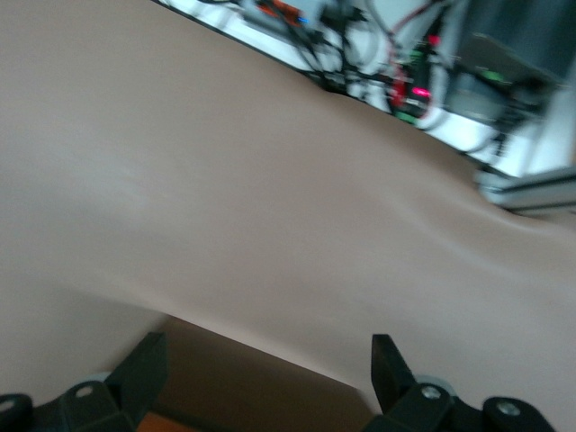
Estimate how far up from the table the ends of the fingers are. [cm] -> 27.6 cm
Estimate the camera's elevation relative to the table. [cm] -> 44.3 cm
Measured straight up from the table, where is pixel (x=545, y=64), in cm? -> 7.8 cm
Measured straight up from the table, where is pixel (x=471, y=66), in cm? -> 3.9 cm
